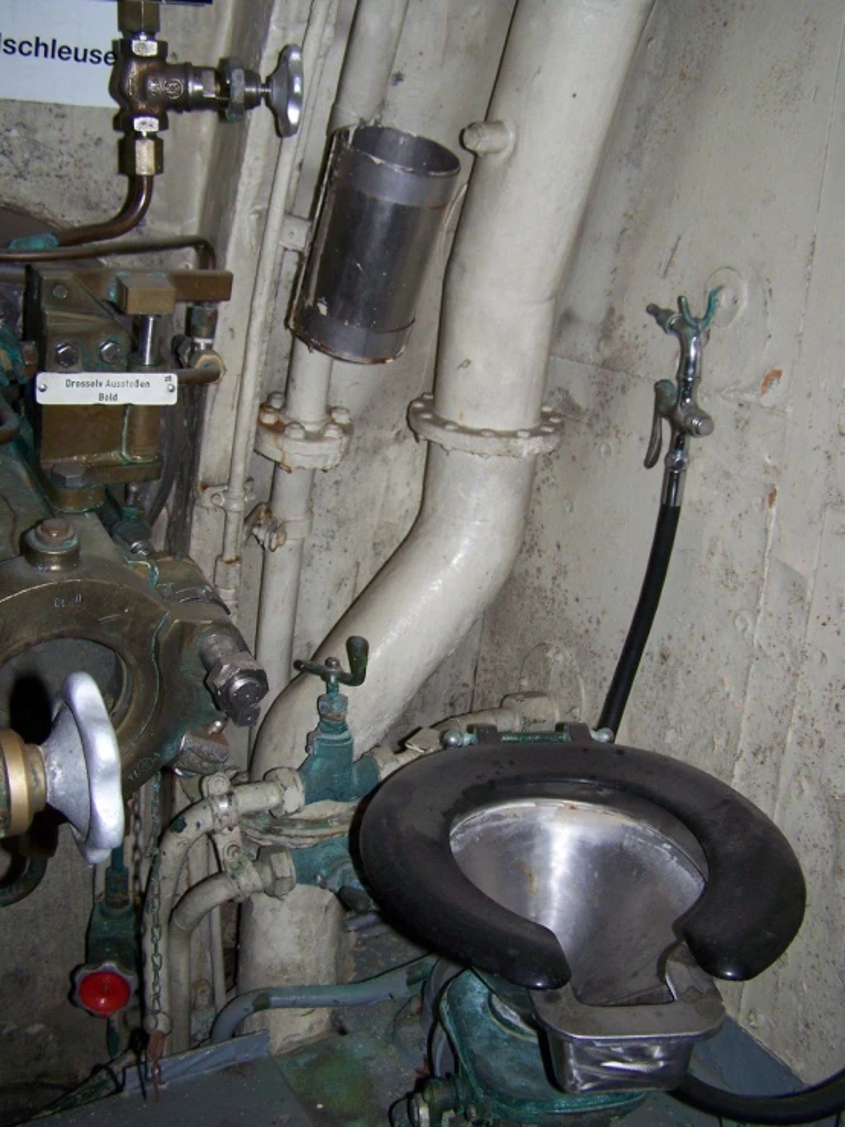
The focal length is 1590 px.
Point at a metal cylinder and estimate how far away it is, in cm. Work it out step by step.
Pixel: (374, 241)
Edges: (340, 357), (401, 131)
Apparent size = sqrt((401 - 340)^2 + (357 - 131)^2) = 234 px
Physical size ≈ 23.9 cm
Depth = focal length * physical size / apparent size = 1590 * 23.9 / 234 = 162.4 cm
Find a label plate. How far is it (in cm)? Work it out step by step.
Pixel: (107, 389)
Edges: (35, 389), (177, 389)
Apparent size = 177 - 35 = 142 px
Physical size ≈ 13.1 cm
Depth = focal length * physical size / apparent size = 1590 * 13.1 / 142 = 146.7 cm
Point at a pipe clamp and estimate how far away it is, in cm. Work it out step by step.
Pixel: (485, 436)
Edges: (409, 423), (560, 443)
Apparent size = sqrt((560 - 409)^2 + (443 - 423)^2) = 152 px
Physical size ≈ 17.1 cm
Depth = focal length * physical size / apparent size = 1590 * 17.1 / 152 = 178.9 cm
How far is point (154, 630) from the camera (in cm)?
138.6
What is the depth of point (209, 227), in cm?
175.0
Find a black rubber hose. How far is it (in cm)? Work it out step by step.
Pixel: (641, 618)
Edges: (607, 728), (674, 505)
Apparent size = sqrt((674 - 607)^2 + (728 - 505)^2) = 233 px
Physical size ≈ 26.2 cm
Depth = focal length * physical size / apparent size = 1590 * 26.2 / 233 = 178.8 cm
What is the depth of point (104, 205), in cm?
176.4
